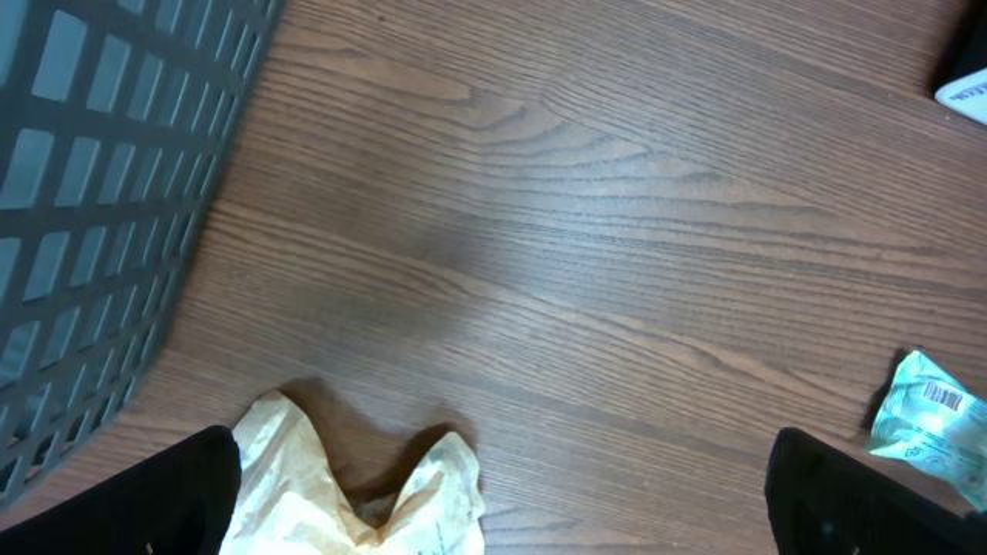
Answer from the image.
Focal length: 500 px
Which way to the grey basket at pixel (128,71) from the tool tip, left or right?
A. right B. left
B. left
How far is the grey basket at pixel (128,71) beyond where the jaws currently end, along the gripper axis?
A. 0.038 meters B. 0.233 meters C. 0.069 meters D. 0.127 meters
D. 0.127 meters
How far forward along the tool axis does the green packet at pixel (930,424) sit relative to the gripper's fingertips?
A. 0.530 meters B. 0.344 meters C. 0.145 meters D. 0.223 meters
D. 0.223 meters
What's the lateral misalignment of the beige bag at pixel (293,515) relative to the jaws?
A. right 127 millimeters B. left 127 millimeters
B. left 127 millimeters
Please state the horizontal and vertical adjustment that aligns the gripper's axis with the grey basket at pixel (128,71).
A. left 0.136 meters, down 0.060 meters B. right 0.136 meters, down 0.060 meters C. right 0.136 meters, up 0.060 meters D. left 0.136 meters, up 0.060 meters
D. left 0.136 meters, up 0.060 meters
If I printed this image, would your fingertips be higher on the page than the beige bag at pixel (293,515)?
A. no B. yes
B. yes
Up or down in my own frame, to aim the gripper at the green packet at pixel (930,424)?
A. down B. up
A. down
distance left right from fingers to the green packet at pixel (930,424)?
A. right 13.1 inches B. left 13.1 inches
A. right 13.1 inches
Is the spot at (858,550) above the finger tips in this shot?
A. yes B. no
B. no
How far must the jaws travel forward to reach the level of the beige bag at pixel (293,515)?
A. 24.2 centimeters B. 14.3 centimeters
B. 14.3 centimeters
